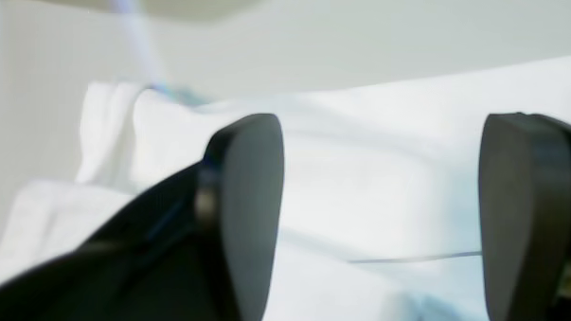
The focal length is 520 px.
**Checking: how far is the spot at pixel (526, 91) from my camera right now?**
About 23.8 centimetres from the camera.

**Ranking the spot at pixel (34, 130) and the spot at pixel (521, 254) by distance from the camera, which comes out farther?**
I think the spot at pixel (34, 130).

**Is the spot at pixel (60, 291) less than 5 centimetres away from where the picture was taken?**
no

